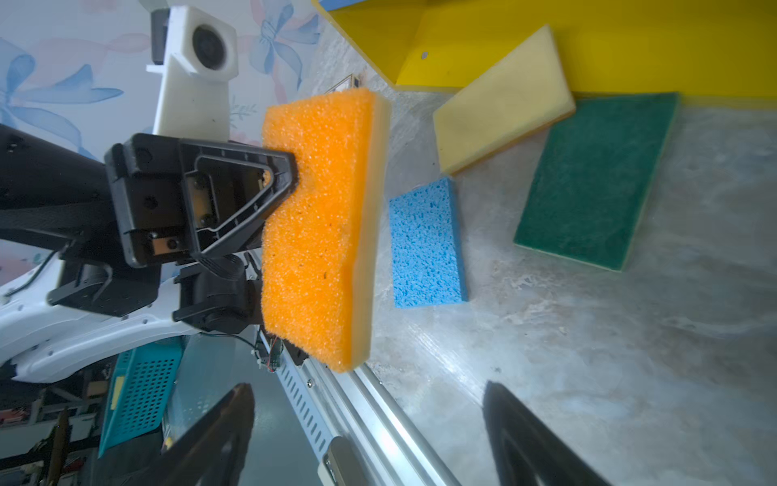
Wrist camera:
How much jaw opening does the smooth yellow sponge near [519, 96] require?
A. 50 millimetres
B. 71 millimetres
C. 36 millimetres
B. 71 millimetres
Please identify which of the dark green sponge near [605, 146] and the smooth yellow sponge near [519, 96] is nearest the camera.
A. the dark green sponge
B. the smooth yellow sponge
A. the dark green sponge
